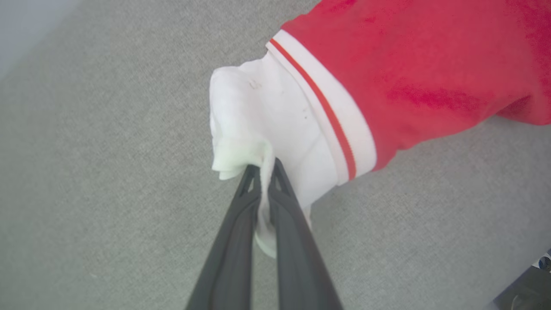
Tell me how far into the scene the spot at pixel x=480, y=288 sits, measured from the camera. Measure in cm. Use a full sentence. From the lens, the spot at pixel x=480, y=288 is about 16.0 centimetres away.
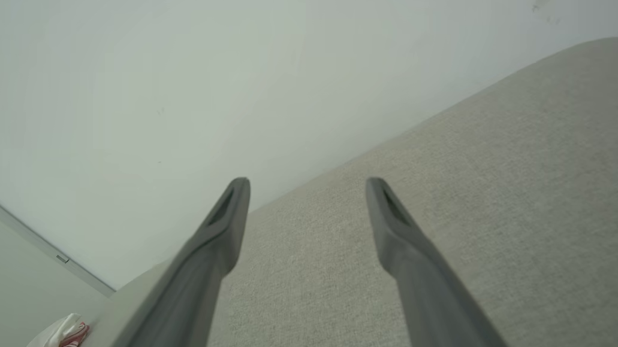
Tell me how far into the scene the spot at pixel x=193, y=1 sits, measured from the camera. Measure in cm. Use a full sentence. From the lens, the spot at pixel x=193, y=1 is about 53.8 centimetres away.
